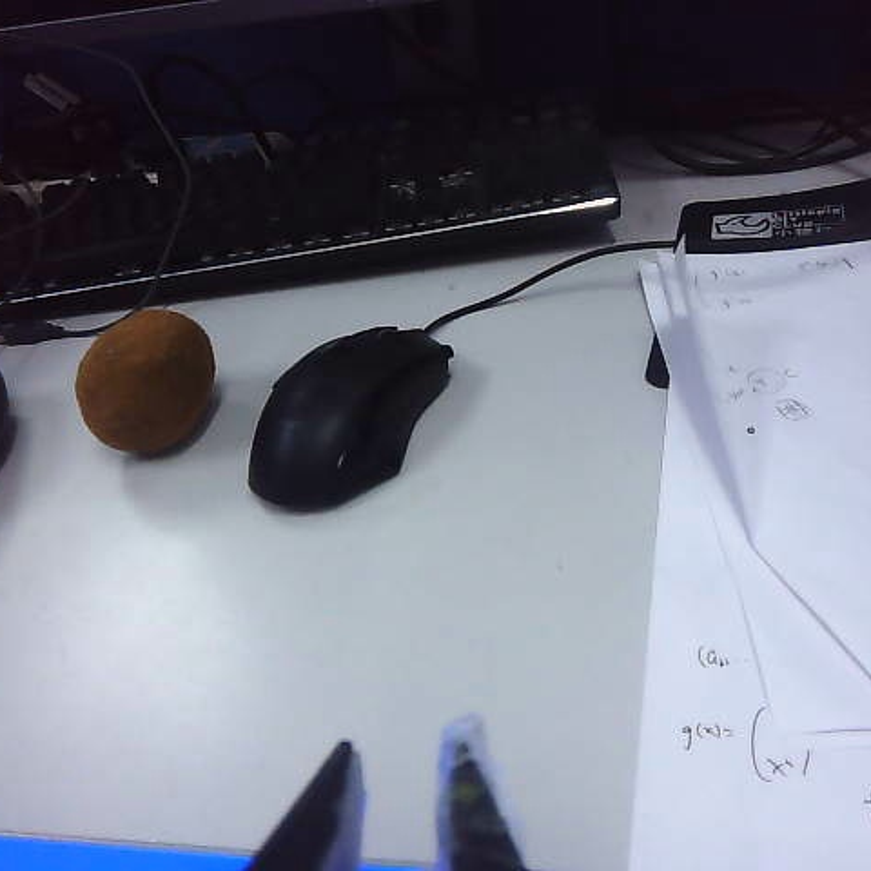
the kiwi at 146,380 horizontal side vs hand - Left
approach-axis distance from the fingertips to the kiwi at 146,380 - 25cm
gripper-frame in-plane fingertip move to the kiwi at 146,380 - Left 14cm; down 8cm
